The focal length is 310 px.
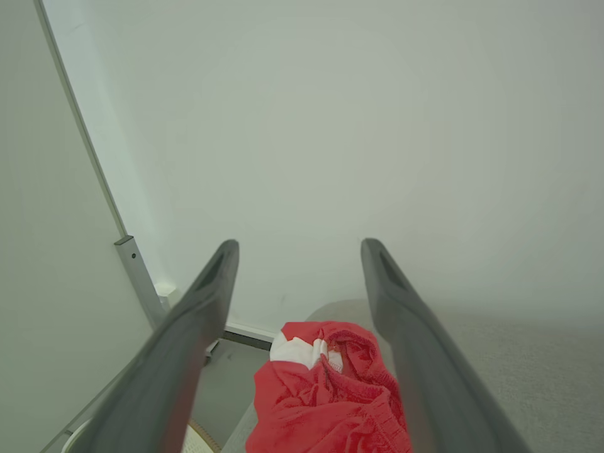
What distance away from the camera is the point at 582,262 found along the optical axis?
1.470 ft

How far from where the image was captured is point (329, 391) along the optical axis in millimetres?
300

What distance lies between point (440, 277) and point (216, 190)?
18.90 inches

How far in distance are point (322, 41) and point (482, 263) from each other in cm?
44.3

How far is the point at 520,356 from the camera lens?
0.341 metres

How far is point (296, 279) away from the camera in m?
0.664

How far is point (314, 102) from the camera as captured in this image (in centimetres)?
52.4

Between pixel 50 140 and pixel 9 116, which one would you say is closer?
pixel 9 116

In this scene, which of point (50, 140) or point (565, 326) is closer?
point (565, 326)

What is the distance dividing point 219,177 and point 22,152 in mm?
352

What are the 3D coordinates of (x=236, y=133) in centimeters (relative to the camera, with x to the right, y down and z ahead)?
(-13.0, -18.2, 60.1)

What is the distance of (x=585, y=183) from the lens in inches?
16.39

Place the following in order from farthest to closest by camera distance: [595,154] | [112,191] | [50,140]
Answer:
[112,191] > [50,140] > [595,154]

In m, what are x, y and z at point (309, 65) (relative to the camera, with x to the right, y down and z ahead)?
(0.010, -0.263, 0.507)

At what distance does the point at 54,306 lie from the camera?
58.5 cm

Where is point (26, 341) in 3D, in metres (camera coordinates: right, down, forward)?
(-0.527, 0.219, 0.539)

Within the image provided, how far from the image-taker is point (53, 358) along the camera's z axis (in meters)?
0.585

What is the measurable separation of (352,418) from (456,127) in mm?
415

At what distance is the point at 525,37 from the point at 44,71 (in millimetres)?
790

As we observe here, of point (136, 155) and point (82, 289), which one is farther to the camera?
point (136, 155)

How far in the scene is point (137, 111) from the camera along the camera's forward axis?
2.211ft

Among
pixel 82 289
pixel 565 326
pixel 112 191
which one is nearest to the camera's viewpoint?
pixel 565 326

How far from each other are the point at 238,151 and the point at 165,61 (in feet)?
0.758
